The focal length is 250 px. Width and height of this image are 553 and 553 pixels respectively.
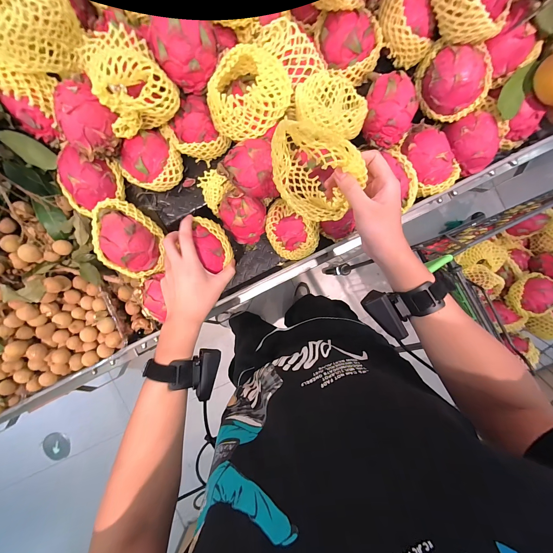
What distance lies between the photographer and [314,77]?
383 millimetres

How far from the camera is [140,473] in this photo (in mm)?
275

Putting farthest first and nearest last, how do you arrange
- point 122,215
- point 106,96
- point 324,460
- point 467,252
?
point 467,252
point 122,215
point 106,96
point 324,460

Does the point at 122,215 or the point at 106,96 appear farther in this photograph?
the point at 122,215

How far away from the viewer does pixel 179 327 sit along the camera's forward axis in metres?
0.35

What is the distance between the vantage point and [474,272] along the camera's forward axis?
0.76 metres

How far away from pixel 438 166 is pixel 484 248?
0.49 m

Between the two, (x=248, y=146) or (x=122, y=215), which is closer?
(x=248, y=146)

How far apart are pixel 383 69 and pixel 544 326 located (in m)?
0.90

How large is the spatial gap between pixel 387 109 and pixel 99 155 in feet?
1.45

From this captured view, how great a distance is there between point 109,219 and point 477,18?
2.001 ft

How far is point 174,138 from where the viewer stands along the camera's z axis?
415 mm

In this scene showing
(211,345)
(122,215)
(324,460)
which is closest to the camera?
(324,460)

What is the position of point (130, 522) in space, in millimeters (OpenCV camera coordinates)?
(-145, 245, 250)

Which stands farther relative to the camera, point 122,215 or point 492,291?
point 492,291

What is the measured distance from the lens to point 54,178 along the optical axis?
410 millimetres

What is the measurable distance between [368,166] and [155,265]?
1.241 ft

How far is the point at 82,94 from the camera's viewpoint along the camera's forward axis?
13.67 inches

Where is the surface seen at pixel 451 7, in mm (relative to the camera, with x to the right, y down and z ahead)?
(245, -376, 352)

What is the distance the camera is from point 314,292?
1411 millimetres

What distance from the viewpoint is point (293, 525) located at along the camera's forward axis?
15.5cm

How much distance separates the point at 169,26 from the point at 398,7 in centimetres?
33.6

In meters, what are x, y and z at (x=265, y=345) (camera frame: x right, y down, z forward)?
(-0.022, 0.143, 0.517)
